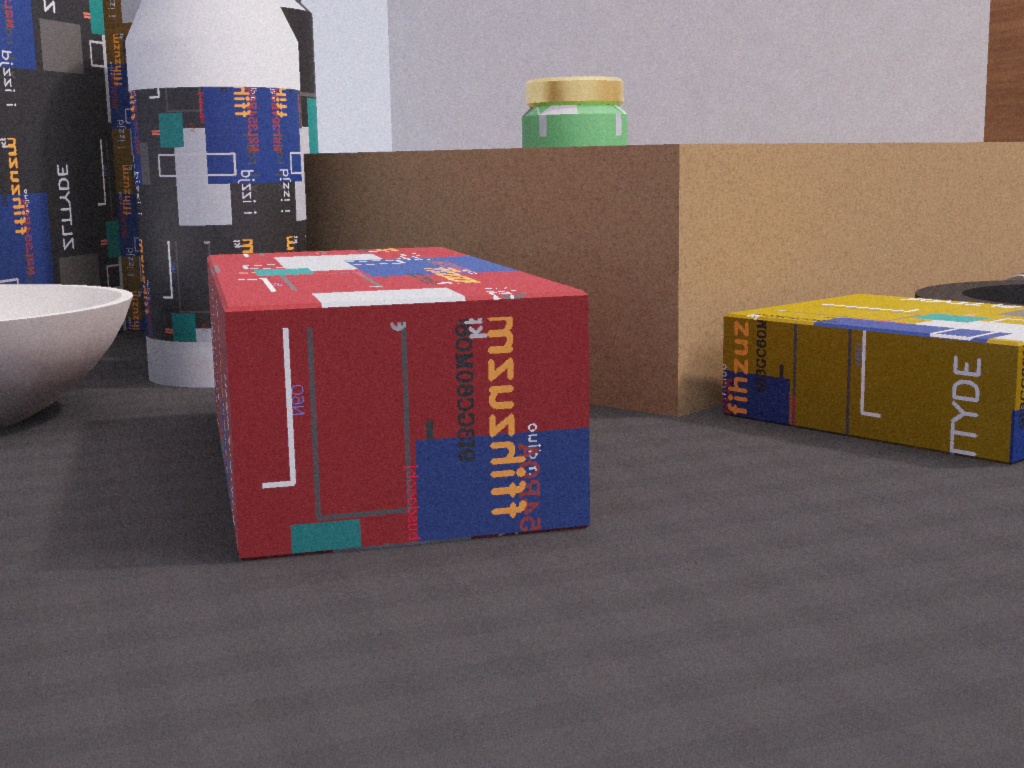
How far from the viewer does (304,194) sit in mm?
426

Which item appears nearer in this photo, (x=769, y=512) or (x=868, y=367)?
(x=769, y=512)

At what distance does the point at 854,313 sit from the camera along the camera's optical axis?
1.114 feet

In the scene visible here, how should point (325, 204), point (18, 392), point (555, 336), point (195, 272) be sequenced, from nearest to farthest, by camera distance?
1. point (555, 336)
2. point (18, 392)
3. point (195, 272)
4. point (325, 204)

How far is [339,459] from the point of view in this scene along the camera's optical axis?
0.230m

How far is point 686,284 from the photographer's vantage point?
1.133ft

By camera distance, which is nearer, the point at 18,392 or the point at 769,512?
the point at 769,512

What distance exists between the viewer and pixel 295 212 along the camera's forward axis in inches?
16.40

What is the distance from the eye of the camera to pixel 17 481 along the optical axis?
29.1 cm

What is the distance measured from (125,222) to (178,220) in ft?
0.515

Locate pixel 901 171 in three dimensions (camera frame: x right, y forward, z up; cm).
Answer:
(13.6, 43.7, 7.4)

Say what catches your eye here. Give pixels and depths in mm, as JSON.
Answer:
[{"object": "box", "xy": [883, 372], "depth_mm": 310}]

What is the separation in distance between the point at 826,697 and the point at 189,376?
28.7cm

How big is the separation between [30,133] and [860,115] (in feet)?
11.219

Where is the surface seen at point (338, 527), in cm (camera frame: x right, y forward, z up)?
(-3.2, 23.2, -2.7)

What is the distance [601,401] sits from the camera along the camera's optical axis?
14.44 inches

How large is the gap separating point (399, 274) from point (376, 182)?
0.148 metres

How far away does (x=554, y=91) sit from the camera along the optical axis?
68.4 cm
